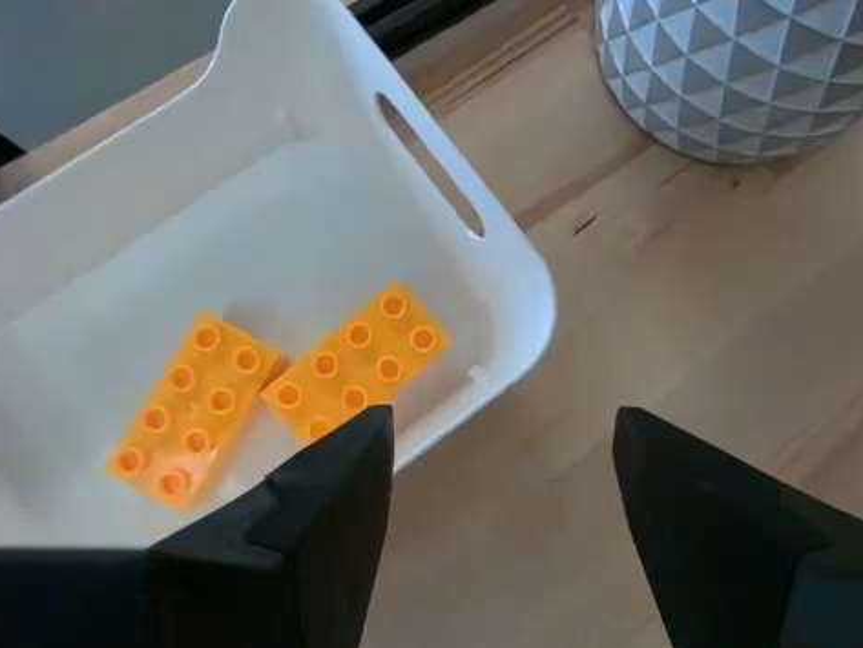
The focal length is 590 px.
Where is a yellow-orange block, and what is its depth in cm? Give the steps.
Position in the image: (174, 453)
Edge pixels: (148, 495), (245, 332)
Size in the image = √((245 - 148)² + (495 - 332)²) = 190 px
True size ≈ 6.3 cm
Distance = focal length × true size / size in the image = 590 × 6.3 / 190 = 19.6 cm
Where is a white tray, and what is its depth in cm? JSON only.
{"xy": [256, 207], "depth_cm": 23.9}
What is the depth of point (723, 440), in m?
0.242
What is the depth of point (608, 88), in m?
0.263
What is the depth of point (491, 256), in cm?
19.4
